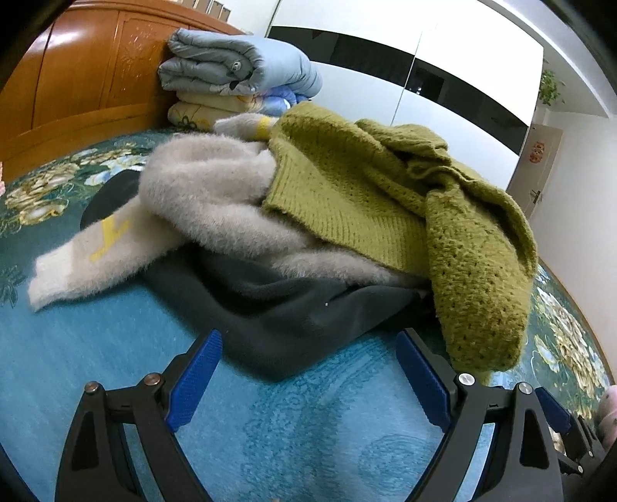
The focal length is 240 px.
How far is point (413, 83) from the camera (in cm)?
116.0
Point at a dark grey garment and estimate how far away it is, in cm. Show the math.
Pixel: (278, 320)
Edges: (270, 378), (291, 278)
Apparent size = sqrt((291 - 270)^2 + (378 - 278)^2) = 102 px
Physical size ≈ 7.0 cm
Distance = focal length * physical size / apparent size = 240 * 7.0 / 102 = 16.5 cm
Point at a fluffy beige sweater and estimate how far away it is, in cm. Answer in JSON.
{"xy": [208, 208], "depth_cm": 14.7}
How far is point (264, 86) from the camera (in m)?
0.58
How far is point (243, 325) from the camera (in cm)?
15.2
